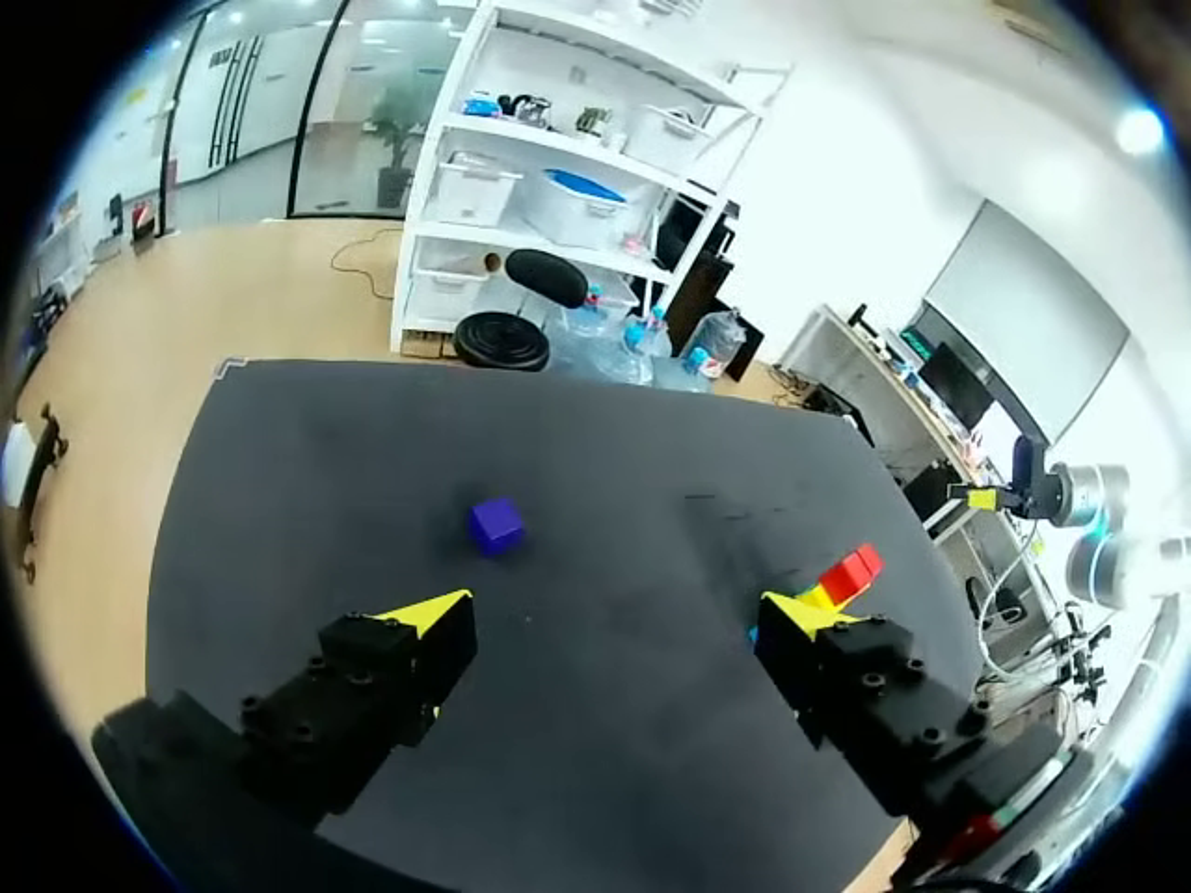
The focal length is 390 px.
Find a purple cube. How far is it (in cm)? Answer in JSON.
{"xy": [497, 529], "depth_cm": 27.4}
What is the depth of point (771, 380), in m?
2.705
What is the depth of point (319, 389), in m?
0.306
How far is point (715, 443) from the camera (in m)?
0.512
